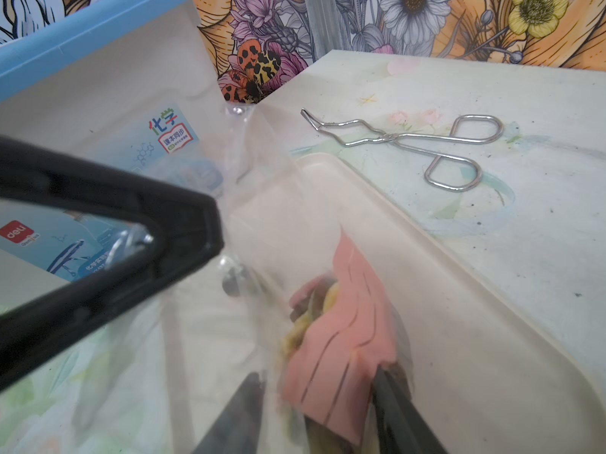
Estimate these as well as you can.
What's the difference between how far the spot at <584, 87> is and how far the spot at <559, 162> is from the camera? about 0.046 meters
How far does the spot at <403, 198> lie from the point of view of this shot? about 0.233 meters
What's the camera depth reading for the spot at <222, 356>? about 0.195 meters
How far does the spot at <454, 285> sit from the spot at <567, 224>? about 0.095 meters
Determine whether the spot at <34, 72> or the spot at <454, 285> is closer to the camera. the spot at <454, 285>
Camera distance of the spot at <567, 224>? about 0.172 meters
